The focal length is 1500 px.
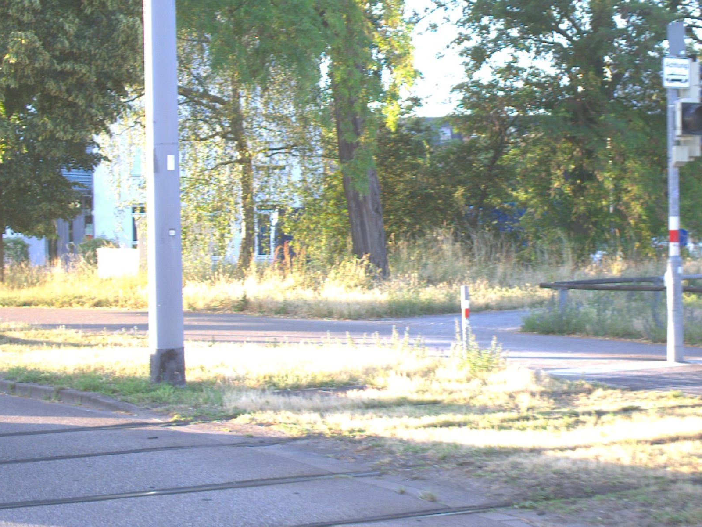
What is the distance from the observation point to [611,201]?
34.1 metres

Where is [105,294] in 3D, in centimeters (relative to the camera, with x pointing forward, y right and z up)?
(2983, -486, -61)

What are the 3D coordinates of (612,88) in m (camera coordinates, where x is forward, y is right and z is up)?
(32.90, 5.71, 3.79)

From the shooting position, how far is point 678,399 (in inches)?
552

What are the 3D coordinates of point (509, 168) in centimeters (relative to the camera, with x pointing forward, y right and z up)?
(3700, 389, 231)

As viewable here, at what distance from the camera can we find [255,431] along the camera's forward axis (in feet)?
38.7

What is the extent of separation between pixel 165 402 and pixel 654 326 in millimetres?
9067

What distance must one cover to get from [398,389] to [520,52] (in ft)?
64.8

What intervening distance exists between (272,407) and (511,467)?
3.94 m

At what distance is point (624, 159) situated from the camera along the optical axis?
1517 inches

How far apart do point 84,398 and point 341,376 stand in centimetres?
271

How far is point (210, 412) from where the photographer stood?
12.9 metres

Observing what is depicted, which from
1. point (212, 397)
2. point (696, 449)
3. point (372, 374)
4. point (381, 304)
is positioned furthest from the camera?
point (381, 304)

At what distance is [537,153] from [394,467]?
2633cm

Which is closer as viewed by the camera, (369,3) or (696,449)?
(696,449)

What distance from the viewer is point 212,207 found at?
123ft

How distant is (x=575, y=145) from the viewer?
39.3 metres

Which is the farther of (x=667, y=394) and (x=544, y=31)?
(x=544, y=31)

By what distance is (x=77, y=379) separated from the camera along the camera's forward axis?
1506 centimetres

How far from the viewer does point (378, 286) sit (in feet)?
89.0

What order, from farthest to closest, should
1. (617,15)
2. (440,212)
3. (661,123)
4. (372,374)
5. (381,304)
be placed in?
(440,212) > (661,123) > (617,15) > (381,304) > (372,374)

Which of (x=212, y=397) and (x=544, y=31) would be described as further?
(x=544, y=31)

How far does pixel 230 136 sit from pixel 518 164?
878 centimetres
